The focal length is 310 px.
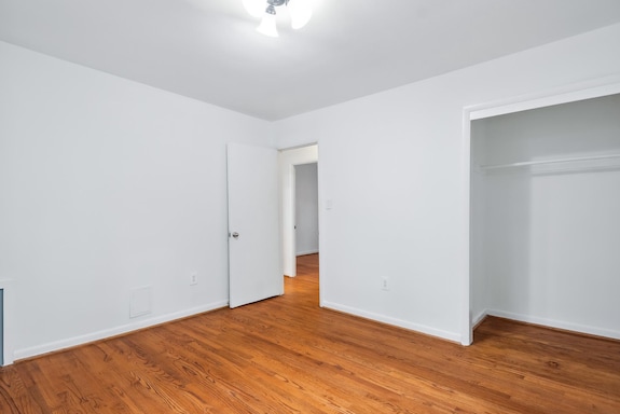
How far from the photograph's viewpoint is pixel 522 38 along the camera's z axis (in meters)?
2.31

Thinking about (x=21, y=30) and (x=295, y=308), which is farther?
(x=295, y=308)

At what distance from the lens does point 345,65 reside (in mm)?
2726

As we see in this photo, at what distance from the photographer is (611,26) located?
216 cm

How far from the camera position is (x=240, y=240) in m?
3.92

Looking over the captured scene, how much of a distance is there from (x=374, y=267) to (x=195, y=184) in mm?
2245

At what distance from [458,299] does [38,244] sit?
11.9ft

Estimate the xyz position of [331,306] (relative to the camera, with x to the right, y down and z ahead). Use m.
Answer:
(0.26, 1.23, 3.77)

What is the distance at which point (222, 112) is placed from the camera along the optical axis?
387 centimetres

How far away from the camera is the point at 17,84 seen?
2.46 metres

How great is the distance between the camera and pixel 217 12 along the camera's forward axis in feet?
6.53

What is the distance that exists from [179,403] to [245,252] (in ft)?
7.02

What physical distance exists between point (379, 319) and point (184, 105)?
3202 mm

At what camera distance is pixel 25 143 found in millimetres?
2485

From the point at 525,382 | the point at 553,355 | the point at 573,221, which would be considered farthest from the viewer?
the point at 573,221

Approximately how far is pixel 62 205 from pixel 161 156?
99 centimetres

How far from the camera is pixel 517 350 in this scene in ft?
8.49

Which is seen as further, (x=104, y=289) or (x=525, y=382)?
(x=104, y=289)

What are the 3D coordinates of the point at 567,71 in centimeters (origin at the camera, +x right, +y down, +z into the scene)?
(192, -101, 233)

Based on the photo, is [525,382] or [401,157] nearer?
[525,382]

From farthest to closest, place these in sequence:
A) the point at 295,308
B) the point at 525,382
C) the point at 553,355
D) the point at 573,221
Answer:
the point at 295,308 > the point at 573,221 > the point at 553,355 > the point at 525,382

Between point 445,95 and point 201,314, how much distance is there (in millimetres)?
3475

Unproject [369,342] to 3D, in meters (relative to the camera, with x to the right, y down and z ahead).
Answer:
(0.54, 1.25, 2.82)
